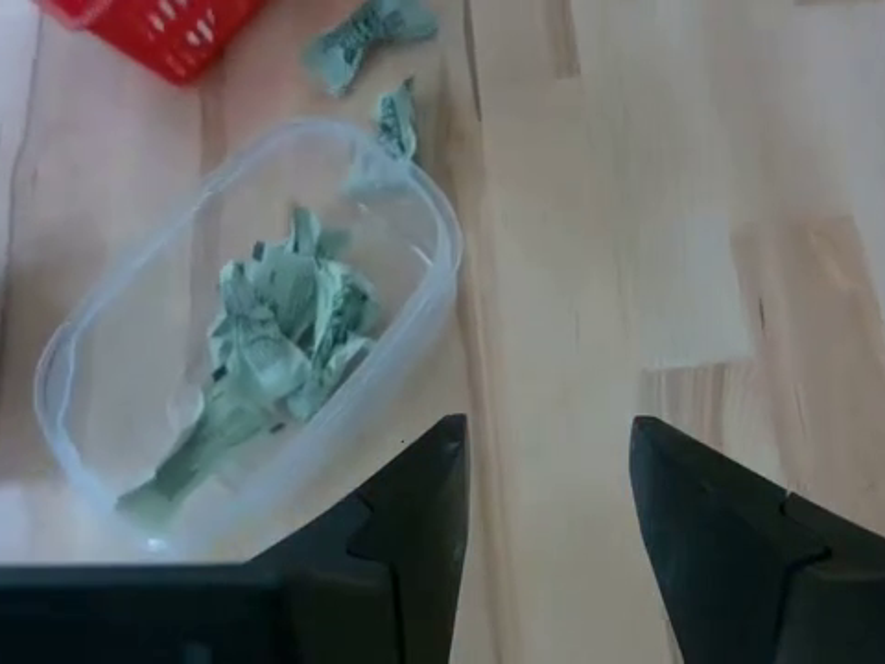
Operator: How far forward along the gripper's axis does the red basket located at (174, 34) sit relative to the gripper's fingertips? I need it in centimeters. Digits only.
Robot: 19.1
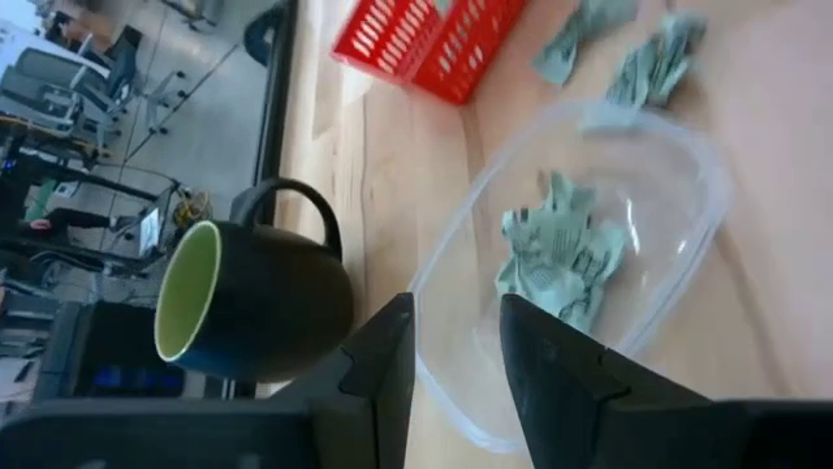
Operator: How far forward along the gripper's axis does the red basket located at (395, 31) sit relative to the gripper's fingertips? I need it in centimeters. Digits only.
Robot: 27.3
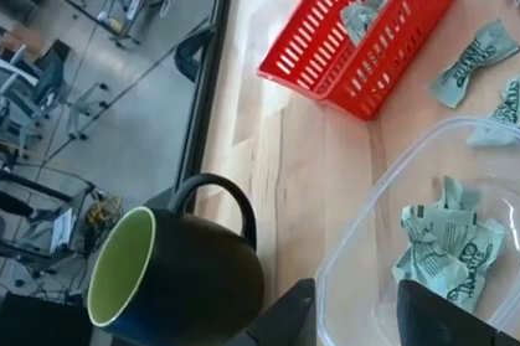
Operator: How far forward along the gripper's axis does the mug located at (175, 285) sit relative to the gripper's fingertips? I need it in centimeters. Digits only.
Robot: 12.8
